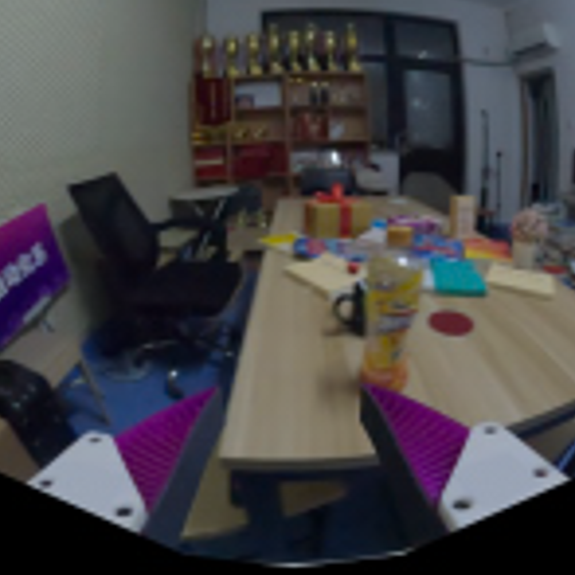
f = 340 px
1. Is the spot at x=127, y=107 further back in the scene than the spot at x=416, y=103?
No
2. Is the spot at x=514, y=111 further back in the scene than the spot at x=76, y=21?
Yes
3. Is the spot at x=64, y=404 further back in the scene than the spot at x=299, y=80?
No
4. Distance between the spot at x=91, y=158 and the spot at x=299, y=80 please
Close to 2.33 m.
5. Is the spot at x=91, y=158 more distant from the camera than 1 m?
Yes
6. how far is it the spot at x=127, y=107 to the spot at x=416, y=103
About 3.04 m.
